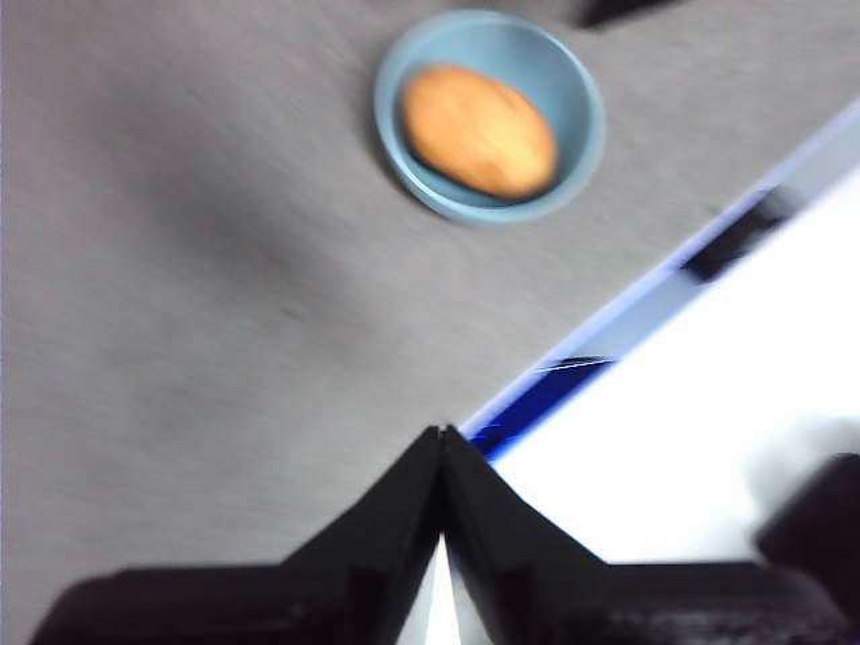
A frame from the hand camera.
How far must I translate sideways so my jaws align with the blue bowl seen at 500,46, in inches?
1.3 inches to the right
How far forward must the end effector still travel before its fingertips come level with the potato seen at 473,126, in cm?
24.3 centimeters
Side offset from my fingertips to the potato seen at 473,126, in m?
0.017 meters to the right
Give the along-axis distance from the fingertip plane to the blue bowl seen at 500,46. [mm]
286 millimeters
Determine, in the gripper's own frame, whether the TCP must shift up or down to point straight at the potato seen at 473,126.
up
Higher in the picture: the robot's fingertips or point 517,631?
the robot's fingertips
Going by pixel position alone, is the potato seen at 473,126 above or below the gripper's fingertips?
above
